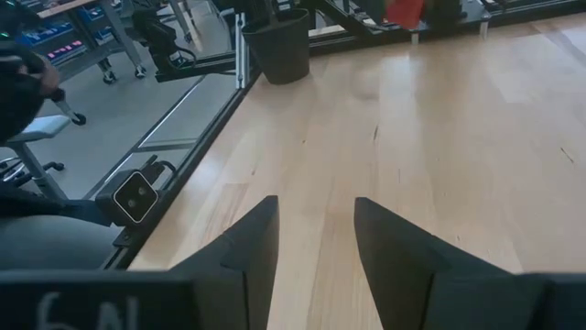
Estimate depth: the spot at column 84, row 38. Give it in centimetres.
The depth is 349.3 cm.
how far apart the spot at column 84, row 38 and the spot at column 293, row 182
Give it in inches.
Close to 168.9 in.
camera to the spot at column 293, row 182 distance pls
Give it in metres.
Looks like 0.328 m.
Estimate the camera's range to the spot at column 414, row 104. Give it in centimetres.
Somewhere near 38.8 cm.
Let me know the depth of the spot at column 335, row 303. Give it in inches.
I'd say 8.4 in.
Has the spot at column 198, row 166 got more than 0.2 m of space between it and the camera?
Yes.
